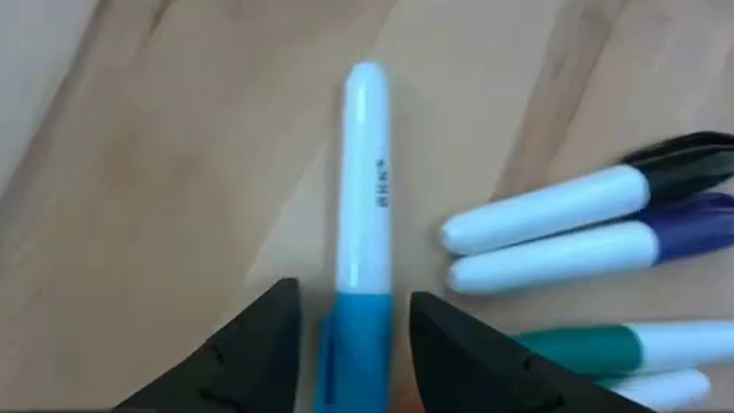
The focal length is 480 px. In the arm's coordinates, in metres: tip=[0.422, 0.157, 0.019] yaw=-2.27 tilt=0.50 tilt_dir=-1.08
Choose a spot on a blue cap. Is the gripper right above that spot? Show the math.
Blue cap: at (356, 327)
Spot straight below the gripper: (353, 310)
Offset right in the image ≈ -0.001 m
Offset up in the image ≈ -0.003 m
Image right, in the arm's axes = (cos(yaw), sin(yaw)) = (cos(-2.27), sin(-2.27)) = (-0.644, -0.765)
Image up, in the arm's axes = (-sin(yaw), cos(yaw)) = (0.765, -0.644)
Move = offset right × image right + offset up × image up = -0.001 × (-0.644, -0.765) + (-0.003) × (0.765, -0.644) = (-0.002, 0.003) m
New position = tip + move = (0.422, 0.157) + (-0.002, 0.003) = (0.420, 0.160) m
Distance to move = √((-0.002)² + 0.003²) = 0.004 m
Lined up (within 0.02 m)? 0.004 < 0.02, so yes
